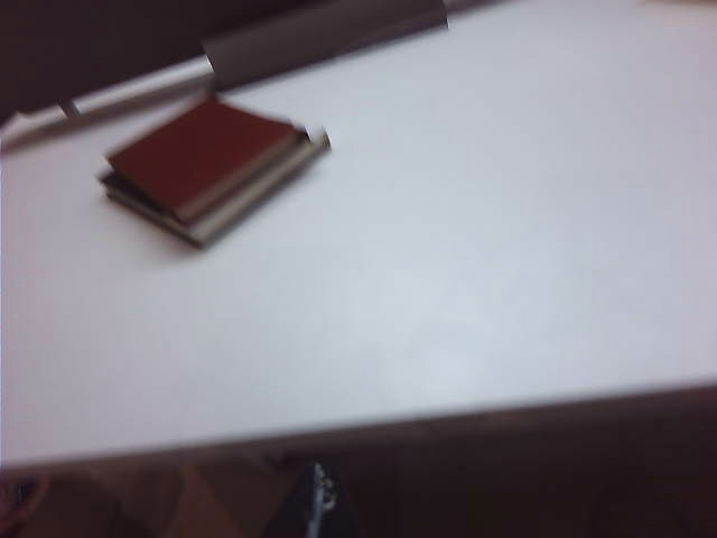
Query: Quick one: depth of the surface at (605, 98) (millimeters)? Roughly is fine. Digits only.
Result: 445
Query: How long would a straight line from the surface at (459, 421) to the surface at (607, 43) be (millimeters)? Roughly is fine. Digits only.
Result: 431
Query: Which one's further back, the surface at (25, 278) or the surface at (459, 421)?
Result: surface at (25, 278)
Query: Which is the more distant of the surface at (607, 43) and the surface at (263, 483)?
Result: surface at (263, 483)
Query: If I'm looking through this camera, how far away is the surface at (491, 368) (millimeters)? Roughly is fine. Digits only.
Result: 290
Query: Tell me the distance from the camera to the surface at (77, 214). Report lengths in millimeters. Roughly is fine. Digits only.
Result: 618
Query: Work out how far the surface at (605, 98) is from the surface at (491, 368). Report lengths in millimeters. Roughly is fine. Digits only.
Result: 291
